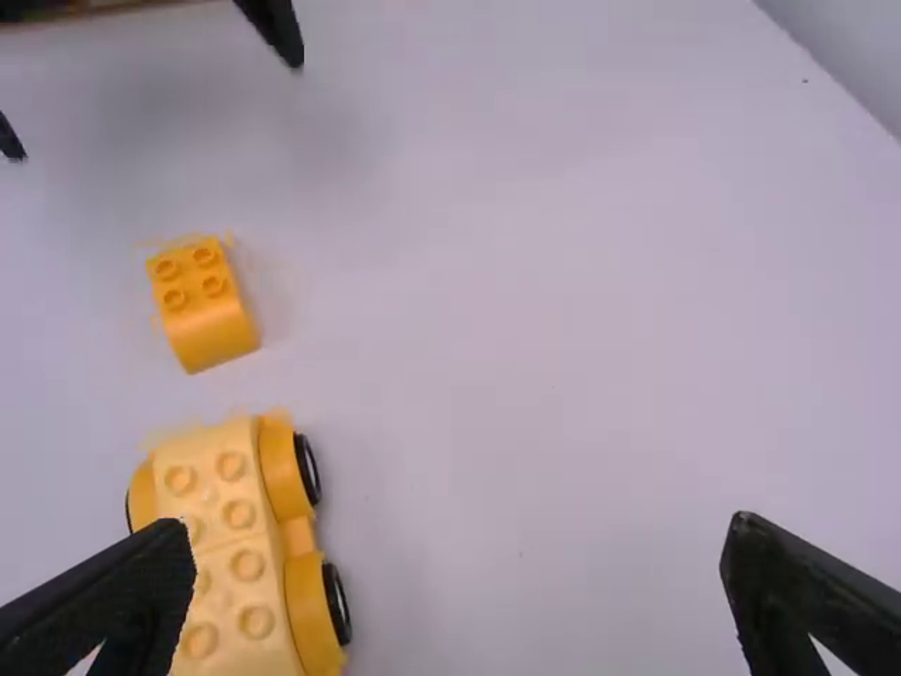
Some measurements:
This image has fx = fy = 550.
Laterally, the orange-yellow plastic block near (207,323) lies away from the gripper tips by 0.102 m to the left.
